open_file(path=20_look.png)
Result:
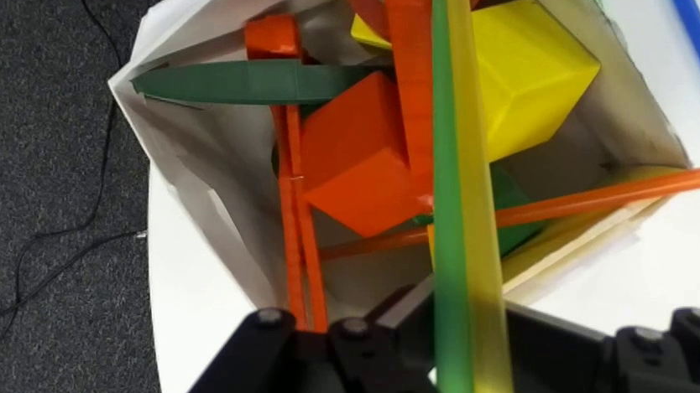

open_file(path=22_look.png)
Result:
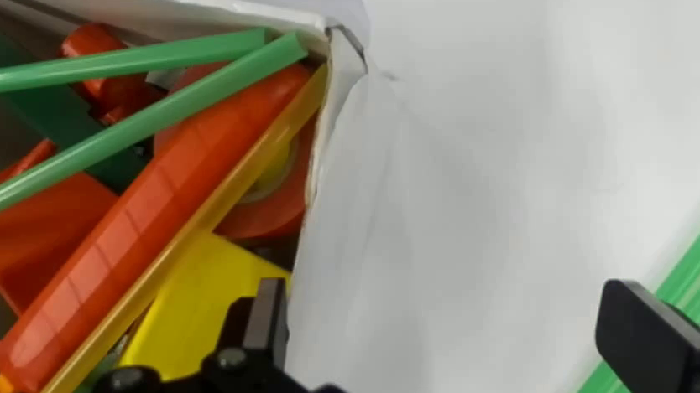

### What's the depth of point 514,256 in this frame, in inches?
About 9.2in

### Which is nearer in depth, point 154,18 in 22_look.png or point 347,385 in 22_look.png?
Point 154,18 in 22_look.png

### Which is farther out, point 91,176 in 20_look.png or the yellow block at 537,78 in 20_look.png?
Point 91,176 in 20_look.png

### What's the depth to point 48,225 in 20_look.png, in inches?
About 47.6in

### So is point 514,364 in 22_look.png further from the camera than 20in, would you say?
No

